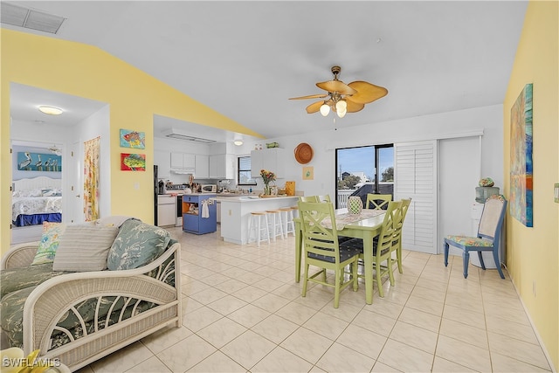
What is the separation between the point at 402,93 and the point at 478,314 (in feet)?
9.78

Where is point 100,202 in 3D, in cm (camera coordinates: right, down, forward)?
(-297, 26, 426)

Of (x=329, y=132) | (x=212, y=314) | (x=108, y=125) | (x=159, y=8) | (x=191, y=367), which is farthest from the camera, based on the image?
(x=329, y=132)

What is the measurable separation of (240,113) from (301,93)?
1658mm

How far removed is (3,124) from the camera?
315 centimetres

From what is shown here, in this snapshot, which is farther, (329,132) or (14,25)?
(329,132)

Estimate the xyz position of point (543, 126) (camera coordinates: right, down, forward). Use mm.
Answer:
(1853, -423, 1798)

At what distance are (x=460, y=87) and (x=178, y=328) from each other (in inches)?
172

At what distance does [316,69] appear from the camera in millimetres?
3473

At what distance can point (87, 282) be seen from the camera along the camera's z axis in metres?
1.55

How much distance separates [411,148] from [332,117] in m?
1.59

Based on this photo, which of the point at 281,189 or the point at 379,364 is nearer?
the point at 379,364

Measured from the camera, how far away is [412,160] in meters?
4.45

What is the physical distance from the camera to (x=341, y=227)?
246 cm

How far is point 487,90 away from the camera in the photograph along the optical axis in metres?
3.46

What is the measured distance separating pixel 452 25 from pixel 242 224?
4.01 meters

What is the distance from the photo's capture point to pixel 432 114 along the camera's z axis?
4285mm

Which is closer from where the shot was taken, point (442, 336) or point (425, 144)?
point (442, 336)

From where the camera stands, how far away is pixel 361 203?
346cm

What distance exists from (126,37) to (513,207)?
514 cm

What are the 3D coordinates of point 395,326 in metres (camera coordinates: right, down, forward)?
(0.94, 1.14, 2.09)

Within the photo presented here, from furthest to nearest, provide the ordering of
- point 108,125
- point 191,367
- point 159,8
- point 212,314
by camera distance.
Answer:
point 108,125, point 159,8, point 212,314, point 191,367

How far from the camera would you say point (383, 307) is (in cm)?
241
